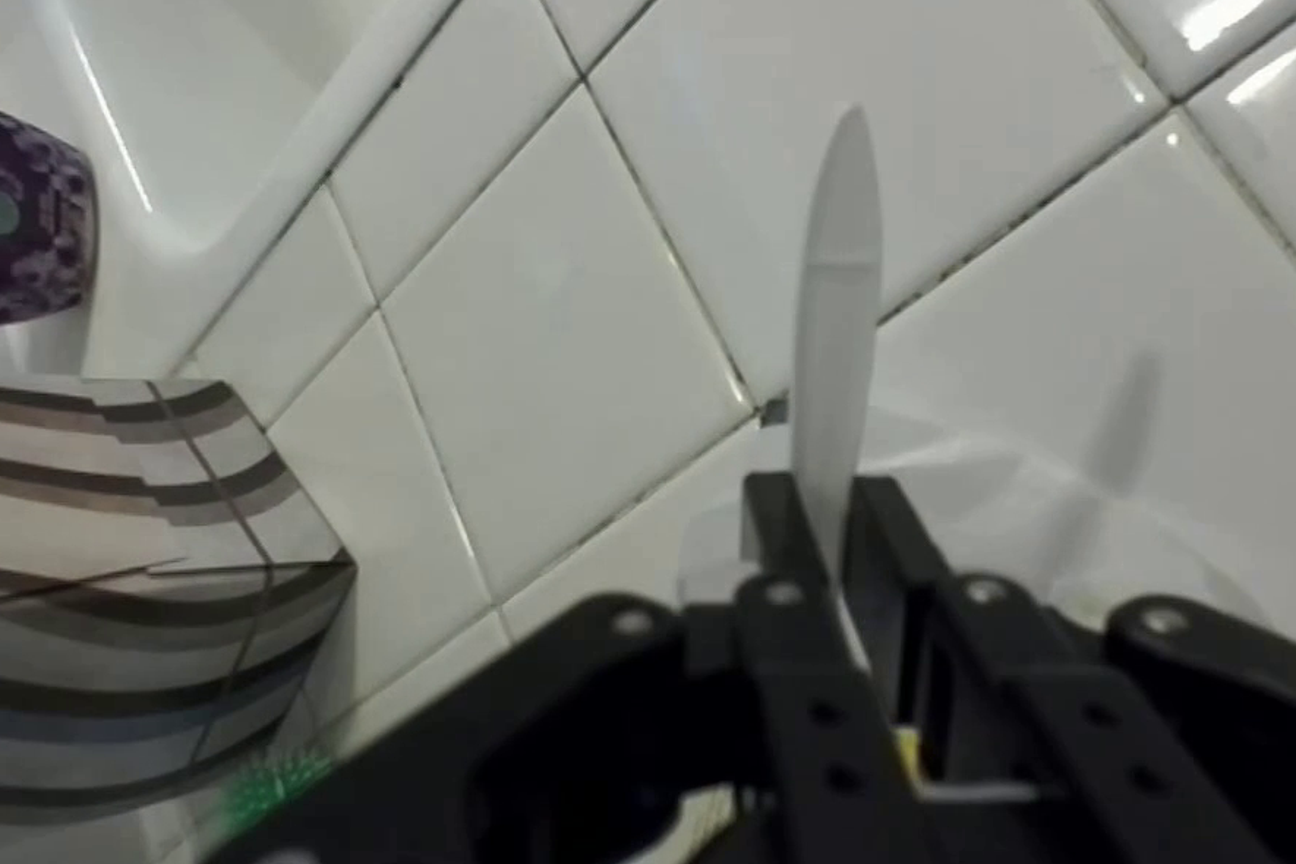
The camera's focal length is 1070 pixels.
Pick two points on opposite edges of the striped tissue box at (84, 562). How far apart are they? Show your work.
Actual size ≈ 15.0 cm
Opposite edges: (73, 378), (101, 815)
Size in the image = √((101 − 73)² + (815 − 378)²) = 438 px
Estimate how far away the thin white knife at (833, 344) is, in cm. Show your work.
Actual size ≈ 1.2 cm
Opposite edges: (795, 341), (872, 349)
Size in the image = √((872 − 795)² + (349 − 341)²) = 77 px
Depth = focal length × actual size ÷ size in the image = 1070 × 1.2 ÷ 77 = 16.7 cm
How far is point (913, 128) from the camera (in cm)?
24.4
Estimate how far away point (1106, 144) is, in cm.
21.8
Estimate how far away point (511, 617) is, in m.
0.327
